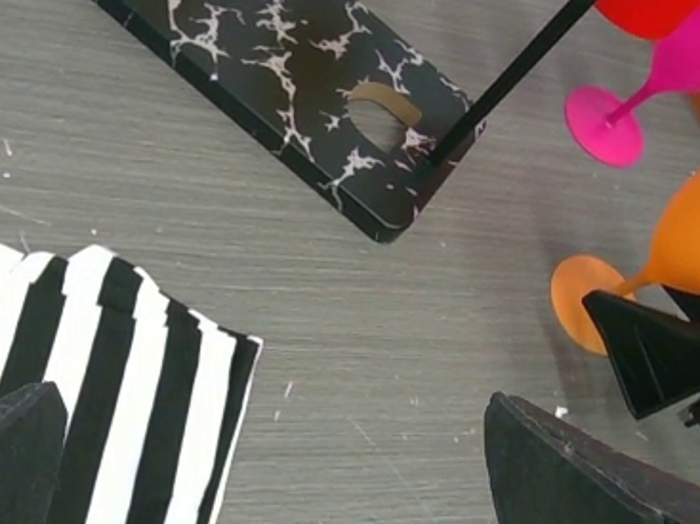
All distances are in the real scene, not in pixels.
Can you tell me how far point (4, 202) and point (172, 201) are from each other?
9.2 cm

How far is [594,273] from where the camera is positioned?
0.546 meters

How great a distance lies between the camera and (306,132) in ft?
1.535

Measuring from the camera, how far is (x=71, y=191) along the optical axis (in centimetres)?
40.6

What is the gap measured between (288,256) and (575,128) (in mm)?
280

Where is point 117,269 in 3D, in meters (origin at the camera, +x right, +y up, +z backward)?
(-0.123, -0.004, -0.386)

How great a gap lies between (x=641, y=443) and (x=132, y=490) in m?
0.333

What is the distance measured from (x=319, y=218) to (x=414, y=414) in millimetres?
133

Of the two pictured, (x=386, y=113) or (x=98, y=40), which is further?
(x=386, y=113)

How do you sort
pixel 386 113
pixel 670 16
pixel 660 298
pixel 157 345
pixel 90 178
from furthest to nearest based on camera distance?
pixel 660 298 > pixel 386 113 > pixel 670 16 > pixel 90 178 > pixel 157 345

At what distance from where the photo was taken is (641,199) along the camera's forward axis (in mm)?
603

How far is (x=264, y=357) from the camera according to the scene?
0.412 metres

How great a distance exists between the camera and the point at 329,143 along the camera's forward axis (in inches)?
18.58

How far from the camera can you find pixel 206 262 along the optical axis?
42.2cm

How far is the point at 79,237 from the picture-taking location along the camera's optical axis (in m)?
0.396

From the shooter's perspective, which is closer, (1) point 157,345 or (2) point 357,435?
(1) point 157,345

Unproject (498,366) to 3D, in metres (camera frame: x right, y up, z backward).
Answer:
(0.093, -0.067, -0.477)

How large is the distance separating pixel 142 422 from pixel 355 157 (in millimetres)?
214

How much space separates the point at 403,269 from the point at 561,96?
0.771 feet

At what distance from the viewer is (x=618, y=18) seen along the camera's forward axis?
45.5cm

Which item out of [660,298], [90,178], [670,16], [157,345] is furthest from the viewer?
[660,298]

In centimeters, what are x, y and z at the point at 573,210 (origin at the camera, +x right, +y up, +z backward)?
(16.2, 3.7, -56.6)

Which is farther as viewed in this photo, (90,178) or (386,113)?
(386,113)
